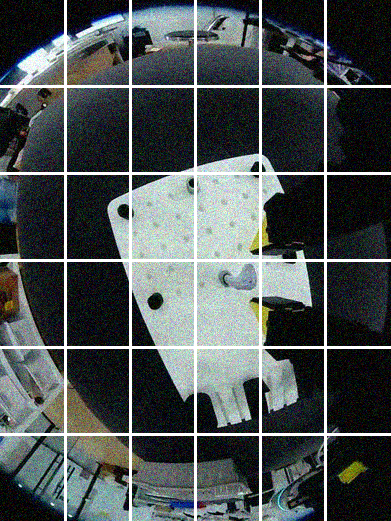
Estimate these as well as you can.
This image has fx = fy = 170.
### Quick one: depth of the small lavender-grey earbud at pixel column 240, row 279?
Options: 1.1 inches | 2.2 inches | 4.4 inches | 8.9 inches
4.4 inches

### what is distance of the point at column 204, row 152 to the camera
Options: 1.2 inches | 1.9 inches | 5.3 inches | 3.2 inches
5.3 inches

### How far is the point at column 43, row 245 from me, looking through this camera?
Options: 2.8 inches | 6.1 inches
6.1 inches

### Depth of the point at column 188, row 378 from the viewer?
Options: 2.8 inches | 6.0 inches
6.0 inches

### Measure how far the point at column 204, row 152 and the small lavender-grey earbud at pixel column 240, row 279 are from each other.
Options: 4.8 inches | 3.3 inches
4.8 inches

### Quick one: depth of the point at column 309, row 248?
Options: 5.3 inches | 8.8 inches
5.3 inches

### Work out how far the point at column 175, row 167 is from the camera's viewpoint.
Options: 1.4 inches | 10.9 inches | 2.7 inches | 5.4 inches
5.4 inches

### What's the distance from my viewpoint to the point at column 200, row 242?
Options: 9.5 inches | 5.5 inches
5.5 inches

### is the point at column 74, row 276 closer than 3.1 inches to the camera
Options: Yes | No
No

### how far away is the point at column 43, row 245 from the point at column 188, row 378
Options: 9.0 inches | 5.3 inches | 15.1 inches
9.0 inches

